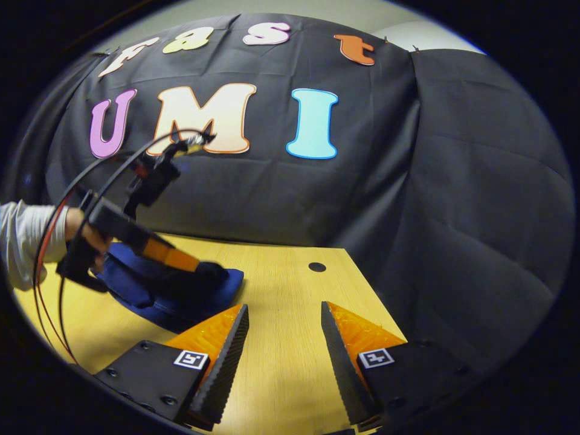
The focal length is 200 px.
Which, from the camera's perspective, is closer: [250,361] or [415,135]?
[250,361]

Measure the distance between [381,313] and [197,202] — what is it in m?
0.659

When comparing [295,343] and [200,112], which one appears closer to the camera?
[295,343]

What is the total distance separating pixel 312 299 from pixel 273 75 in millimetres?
776

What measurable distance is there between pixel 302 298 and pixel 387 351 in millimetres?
395

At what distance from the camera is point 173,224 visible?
624 millimetres

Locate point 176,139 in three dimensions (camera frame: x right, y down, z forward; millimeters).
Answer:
(-369, -294, 505)

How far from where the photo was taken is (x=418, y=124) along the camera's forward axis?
52.6 centimetres

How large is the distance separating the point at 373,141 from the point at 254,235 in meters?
0.552

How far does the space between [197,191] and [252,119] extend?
32.2 centimetres

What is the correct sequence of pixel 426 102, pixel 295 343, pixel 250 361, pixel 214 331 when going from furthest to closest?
1. pixel 426 102
2. pixel 295 343
3. pixel 250 361
4. pixel 214 331

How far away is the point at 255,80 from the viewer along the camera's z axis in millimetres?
482

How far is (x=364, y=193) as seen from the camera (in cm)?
63.2

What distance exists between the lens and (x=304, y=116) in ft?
1.736

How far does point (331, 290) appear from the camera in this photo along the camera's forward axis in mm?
463

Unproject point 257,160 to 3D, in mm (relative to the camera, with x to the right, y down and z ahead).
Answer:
(-99, -201, 568)

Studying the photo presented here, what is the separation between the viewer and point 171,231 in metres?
0.635

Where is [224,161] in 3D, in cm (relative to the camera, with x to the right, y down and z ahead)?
(-20.4, -20.0, 55.8)

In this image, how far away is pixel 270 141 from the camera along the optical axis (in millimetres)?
553

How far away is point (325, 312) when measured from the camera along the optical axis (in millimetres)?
130

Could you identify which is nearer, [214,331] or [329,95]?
[214,331]

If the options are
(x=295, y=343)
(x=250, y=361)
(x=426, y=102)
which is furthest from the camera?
(x=426, y=102)

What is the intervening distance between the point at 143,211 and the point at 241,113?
1.777 feet
